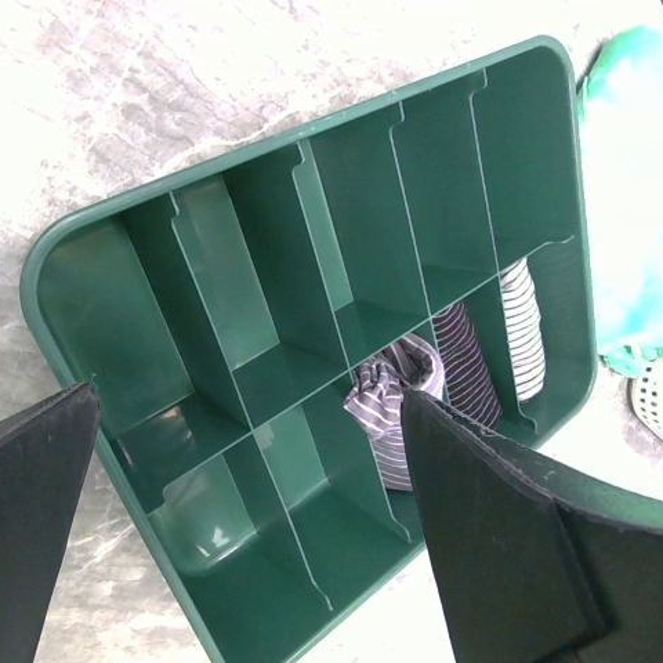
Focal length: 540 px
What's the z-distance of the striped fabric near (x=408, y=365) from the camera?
28.5cm

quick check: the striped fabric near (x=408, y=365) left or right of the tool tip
Right

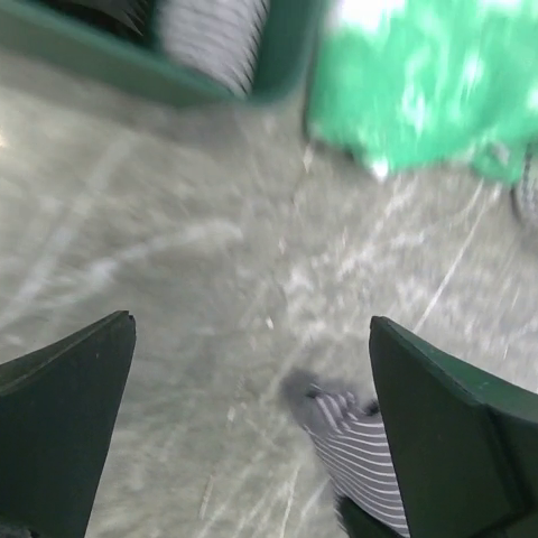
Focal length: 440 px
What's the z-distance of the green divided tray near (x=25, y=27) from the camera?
15.9cm

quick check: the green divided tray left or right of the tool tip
Left

